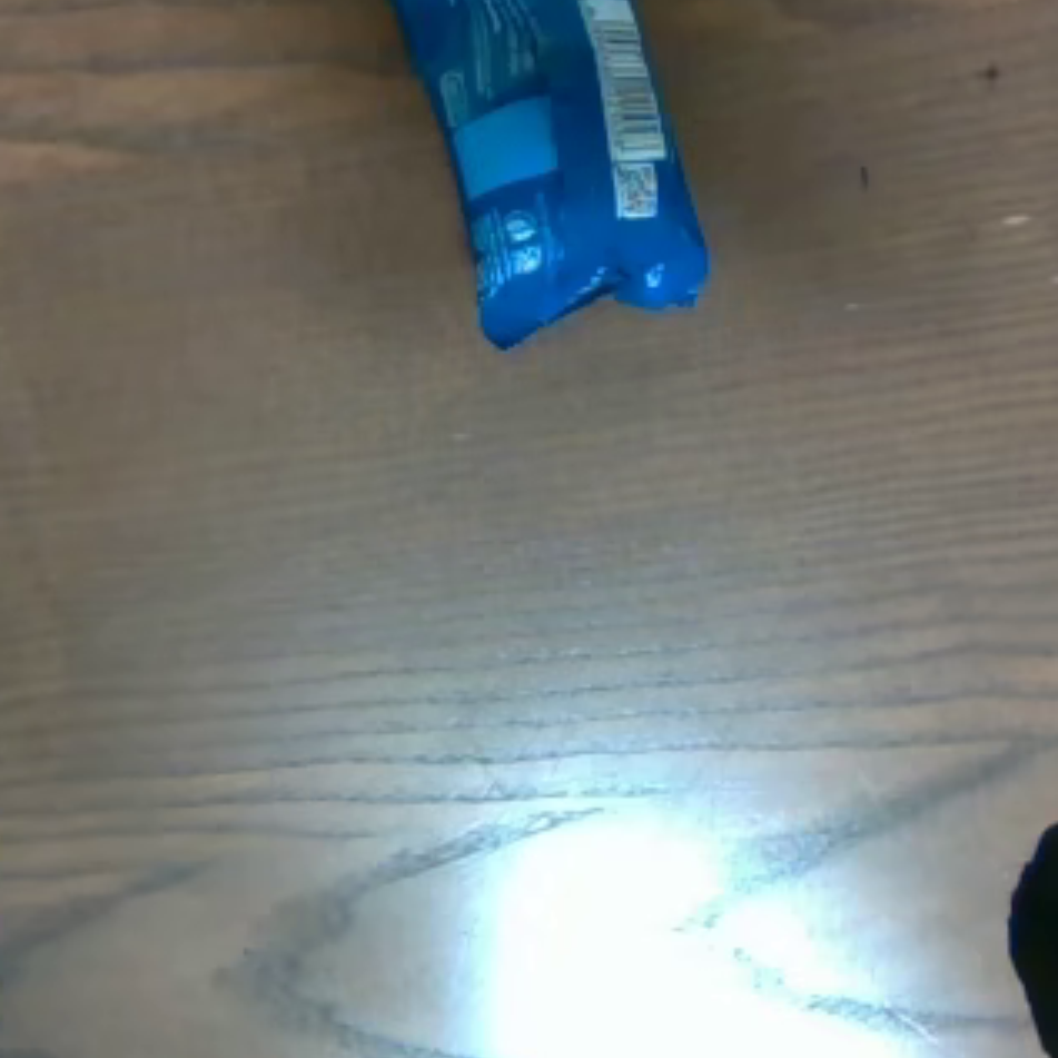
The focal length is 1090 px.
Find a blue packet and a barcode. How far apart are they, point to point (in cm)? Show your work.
Blue packet: pixel (518, 18), depth ≈ 23.2 cm
Barcode: pixel (612, 31), depth ≈ 23.3 cm
Gap across the image ≈ 2.0 cm
Depth gap = 23.3 - 23.2 = 0.1 cm
Total distance = sqrt(gap across the image^2 + depth gap^2) = sqrt(2.0^2 + 0.1^2) = 2.0 cm
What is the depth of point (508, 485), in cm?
27.3
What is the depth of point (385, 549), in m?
0.28
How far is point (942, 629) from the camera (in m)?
0.27
